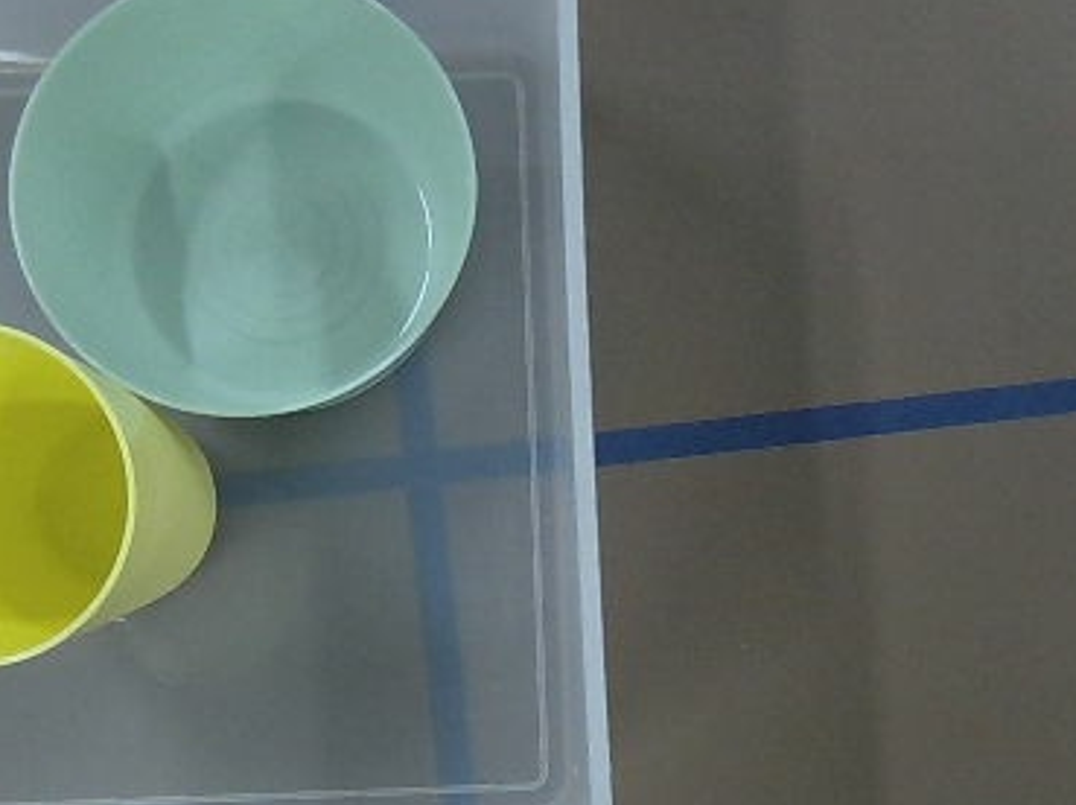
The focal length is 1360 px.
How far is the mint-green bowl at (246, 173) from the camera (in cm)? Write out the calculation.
Real size ~ 12.1 cm
Opposite edges: (10, 191), (473, 191)
Size in the image = 473 - 10 = 463 px
Distance = focal length * real size / size in the image = 1360 * 12.1 / 463 = 35.5 cm
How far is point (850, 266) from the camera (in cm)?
39.5
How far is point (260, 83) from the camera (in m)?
0.389
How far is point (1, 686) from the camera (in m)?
0.384
